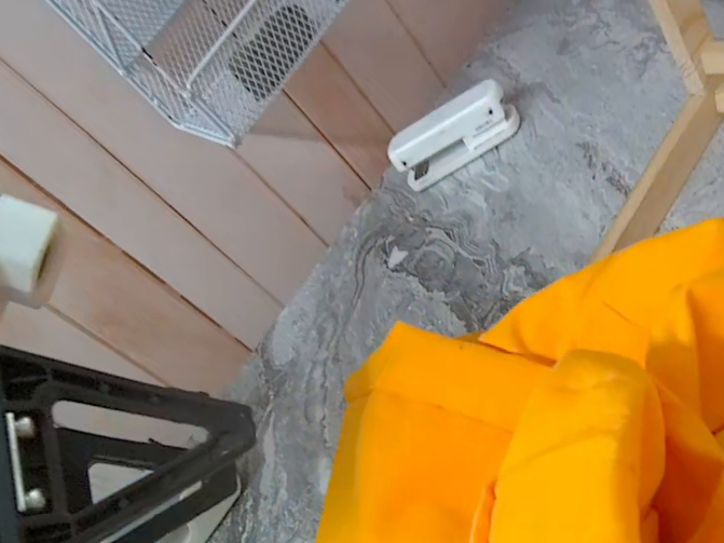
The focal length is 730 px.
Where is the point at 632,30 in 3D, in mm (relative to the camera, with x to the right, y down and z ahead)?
(213, -176, 569)

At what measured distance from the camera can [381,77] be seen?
0.739 meters

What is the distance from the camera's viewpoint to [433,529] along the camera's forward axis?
237mm

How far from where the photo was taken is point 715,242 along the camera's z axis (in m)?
0.235

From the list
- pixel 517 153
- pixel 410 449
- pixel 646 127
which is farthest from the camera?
pixel 517 153

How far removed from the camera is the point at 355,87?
0.731 meters

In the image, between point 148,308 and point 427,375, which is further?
point 148,308

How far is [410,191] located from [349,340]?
0.142 meters

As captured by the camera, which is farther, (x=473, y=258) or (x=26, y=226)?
(x=473, y=258)

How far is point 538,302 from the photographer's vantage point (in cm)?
30.3

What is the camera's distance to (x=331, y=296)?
63.8 cm

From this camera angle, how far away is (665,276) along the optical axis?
0.795 ft

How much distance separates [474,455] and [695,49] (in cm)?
29.0

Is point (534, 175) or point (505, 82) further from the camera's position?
point (505, 82)

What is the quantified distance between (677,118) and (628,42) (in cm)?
11.6

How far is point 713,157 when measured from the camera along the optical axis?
42.1 centimetres

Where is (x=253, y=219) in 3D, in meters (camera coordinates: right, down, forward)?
(-0.089, -0.038, 0.711)

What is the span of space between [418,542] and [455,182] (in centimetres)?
41.1

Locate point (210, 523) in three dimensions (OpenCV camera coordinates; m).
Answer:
(-0.105, 0.171, 0.544)

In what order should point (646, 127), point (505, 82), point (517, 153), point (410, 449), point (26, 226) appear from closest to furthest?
1. point (410, 449)
2. point (26, 226)
3. point (646, 127)
4. point (517, 153)
5. point (505, 82)

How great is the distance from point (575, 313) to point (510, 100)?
0.383m

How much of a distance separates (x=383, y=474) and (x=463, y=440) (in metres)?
0.031

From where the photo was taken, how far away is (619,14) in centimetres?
59.6
